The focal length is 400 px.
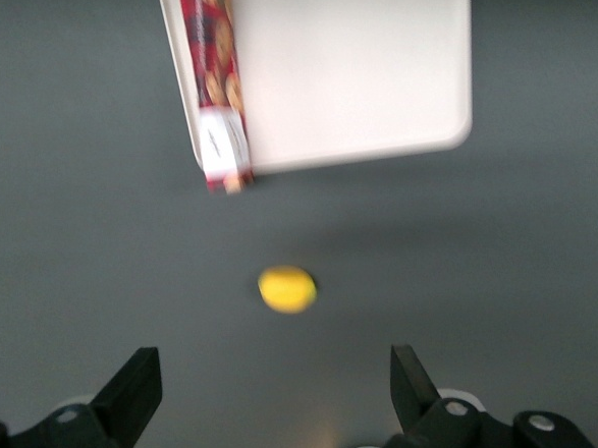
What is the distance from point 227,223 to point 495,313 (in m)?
0.429

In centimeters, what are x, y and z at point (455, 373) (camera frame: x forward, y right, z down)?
(63.9, 25.5, 24.2)

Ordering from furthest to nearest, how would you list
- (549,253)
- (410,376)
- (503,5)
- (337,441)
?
(337,441), (549,253), (503,5), (410,376)

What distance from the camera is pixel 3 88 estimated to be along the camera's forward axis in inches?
19.96

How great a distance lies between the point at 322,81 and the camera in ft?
1.649

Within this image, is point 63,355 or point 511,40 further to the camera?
point 63,355

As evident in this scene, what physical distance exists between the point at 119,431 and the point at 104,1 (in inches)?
20.47

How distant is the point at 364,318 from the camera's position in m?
0.606

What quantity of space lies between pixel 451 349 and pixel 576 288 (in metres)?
0.205

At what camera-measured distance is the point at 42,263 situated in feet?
1.898

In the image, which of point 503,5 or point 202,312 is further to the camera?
point 202,312

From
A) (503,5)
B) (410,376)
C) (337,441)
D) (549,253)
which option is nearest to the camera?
(410,376)

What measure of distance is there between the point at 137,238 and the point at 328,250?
0.275 metres

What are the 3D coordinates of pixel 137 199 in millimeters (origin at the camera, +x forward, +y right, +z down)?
(549, -225, -35)

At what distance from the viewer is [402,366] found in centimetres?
12.9

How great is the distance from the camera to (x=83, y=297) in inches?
23.43

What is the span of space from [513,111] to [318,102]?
0.255 m

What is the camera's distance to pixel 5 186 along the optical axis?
21.51 inches

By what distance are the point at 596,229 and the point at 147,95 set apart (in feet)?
2.120

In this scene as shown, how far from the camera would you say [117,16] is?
1.574ft

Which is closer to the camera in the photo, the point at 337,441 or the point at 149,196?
the point at 149,196

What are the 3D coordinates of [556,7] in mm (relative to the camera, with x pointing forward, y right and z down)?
(473, 312, -262)

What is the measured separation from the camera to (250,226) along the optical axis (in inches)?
22.02
